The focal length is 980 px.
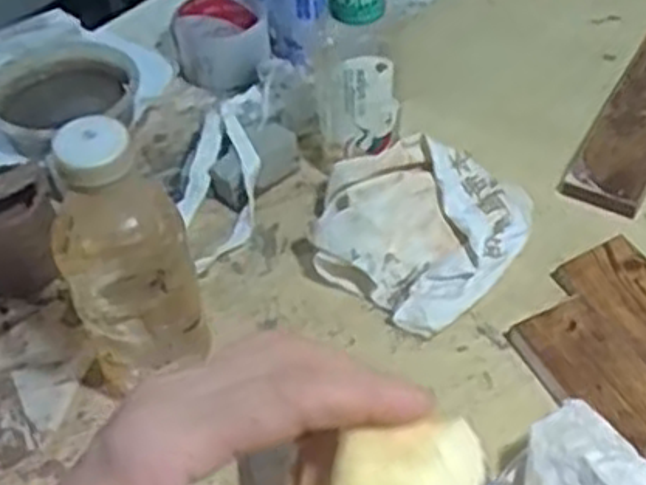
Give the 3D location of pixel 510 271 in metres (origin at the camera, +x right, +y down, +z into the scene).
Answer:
(0.136, 0.021, 0.701)

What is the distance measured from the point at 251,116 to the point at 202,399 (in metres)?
0.544

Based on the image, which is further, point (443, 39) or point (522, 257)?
point (443, 39)

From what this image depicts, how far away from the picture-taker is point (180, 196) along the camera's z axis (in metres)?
0.766

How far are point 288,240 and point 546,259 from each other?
0.193 meters

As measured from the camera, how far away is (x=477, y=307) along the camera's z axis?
68.0cm

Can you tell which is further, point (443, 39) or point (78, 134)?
point (443, 39)

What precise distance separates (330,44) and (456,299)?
0.679 ft

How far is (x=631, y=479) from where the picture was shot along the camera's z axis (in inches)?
20.52

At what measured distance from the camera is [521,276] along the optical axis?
2.294ft

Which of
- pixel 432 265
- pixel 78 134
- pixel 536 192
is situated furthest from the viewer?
pixel 536 192

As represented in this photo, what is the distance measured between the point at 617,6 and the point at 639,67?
11.7 centimetres

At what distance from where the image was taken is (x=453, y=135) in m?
0.802

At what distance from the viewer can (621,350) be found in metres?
0.634

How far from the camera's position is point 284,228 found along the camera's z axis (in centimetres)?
75.2

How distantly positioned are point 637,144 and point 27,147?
0.497 meters

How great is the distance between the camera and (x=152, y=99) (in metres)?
0.854

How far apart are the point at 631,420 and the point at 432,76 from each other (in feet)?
1.223

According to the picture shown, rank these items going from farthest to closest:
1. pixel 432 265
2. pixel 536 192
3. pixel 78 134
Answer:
pixel 536 192, pixel 432 265, pixel 78 134

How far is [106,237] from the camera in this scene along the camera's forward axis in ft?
1.854

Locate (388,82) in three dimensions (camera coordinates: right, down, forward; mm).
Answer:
(47, -115, 704)

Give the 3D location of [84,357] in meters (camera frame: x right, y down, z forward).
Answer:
(-0.158, 0.076, 0.672)

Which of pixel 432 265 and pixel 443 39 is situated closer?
pixel 432 265
